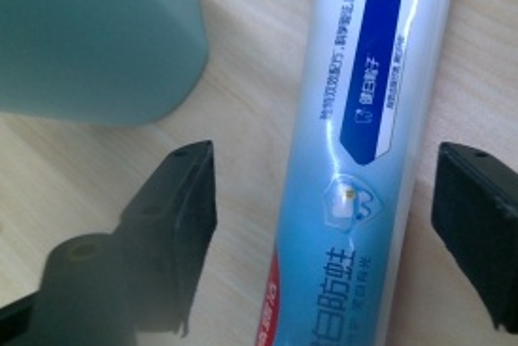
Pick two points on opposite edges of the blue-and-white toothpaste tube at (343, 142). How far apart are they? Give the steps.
Real size ≈ 3.6 cm
Endpoints: (294, 134), (415, 154)
Size in the image = √((415 − 294)² + (154 − 134)²) = 123 px
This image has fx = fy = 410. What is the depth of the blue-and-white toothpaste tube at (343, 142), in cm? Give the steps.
Distance from the camera = focal length × real size / size in the image = 410 × 3.6 / 123 = 12.0 cm
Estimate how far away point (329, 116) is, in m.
0.12
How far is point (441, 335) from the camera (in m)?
0.13
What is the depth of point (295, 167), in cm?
12.2
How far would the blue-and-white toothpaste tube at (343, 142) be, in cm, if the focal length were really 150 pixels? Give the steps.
Distance from the camera = focal length × real size / size in the image = 150 × 3.6 / 123 = 4.4 cm
